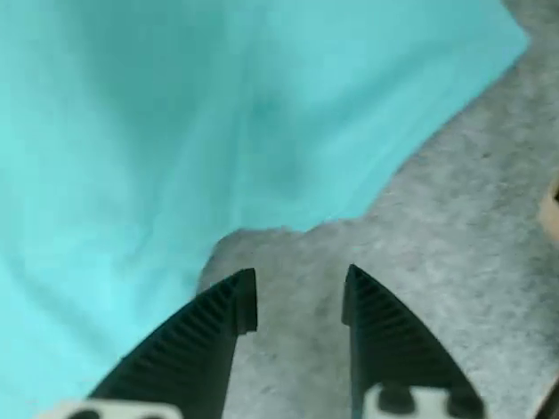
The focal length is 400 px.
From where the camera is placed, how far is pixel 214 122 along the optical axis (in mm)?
177

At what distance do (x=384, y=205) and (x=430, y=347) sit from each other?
4.01 inches

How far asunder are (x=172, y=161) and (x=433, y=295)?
0.141 meters

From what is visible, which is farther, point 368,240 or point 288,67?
point 368,240

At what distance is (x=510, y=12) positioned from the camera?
0.159 meters

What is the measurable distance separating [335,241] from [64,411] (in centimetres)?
13.8

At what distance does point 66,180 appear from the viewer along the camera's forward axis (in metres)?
0.188

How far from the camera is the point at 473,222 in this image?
186 mm

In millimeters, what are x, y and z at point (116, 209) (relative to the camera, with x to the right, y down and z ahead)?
(-78, 0, 191)

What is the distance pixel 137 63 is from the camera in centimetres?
17.1

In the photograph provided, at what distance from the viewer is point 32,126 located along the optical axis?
0.181 metres

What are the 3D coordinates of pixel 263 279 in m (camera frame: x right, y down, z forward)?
(-0.008, 0.035, 0.199)

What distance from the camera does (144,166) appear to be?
18.4 centimetres

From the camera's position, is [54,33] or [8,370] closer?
[54,33]

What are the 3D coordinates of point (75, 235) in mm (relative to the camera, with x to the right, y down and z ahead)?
(-99, 13, 196)

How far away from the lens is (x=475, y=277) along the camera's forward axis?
0.195 metres

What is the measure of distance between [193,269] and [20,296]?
0.093m

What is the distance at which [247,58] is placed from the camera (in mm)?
169

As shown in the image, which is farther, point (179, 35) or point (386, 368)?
point (179, 35)

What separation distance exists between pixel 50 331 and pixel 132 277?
58mm

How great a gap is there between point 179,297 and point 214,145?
3.17 inches

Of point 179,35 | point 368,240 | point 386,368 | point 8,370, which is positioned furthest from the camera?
point 8,370

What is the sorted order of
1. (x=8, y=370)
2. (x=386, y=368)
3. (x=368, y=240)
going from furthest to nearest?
1. (x=8, y=370)
2. (x=368, y=240)
3. (x=386, y=368)
